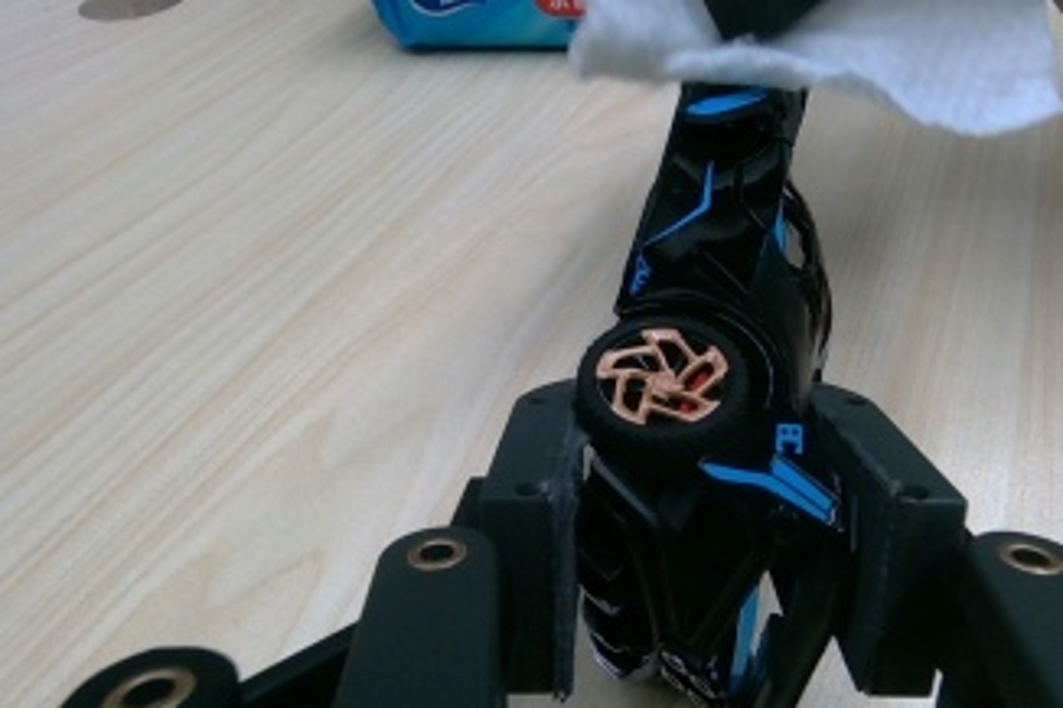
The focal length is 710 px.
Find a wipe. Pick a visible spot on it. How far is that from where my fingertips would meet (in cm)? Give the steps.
Where the fingertips would meet: pixel (686, 439), depth ≈ 11.4 cm
Wipe: pixel (943, 57), depth ≈ 14.8 cm
Forward = object depth − fingertip depth = 14.8 − 11.4 = 3.4 cm
Right of the fingertips ≈ 5.7 cm
Down from the fingertips ≈ -7.8 cm
Distance = √(forward² + right² + down²) = √(3.4² + 5.7² + (-7.8)²) = 10.2 cm
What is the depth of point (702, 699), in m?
0.12
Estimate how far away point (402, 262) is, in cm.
20.7
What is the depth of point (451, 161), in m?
0.24
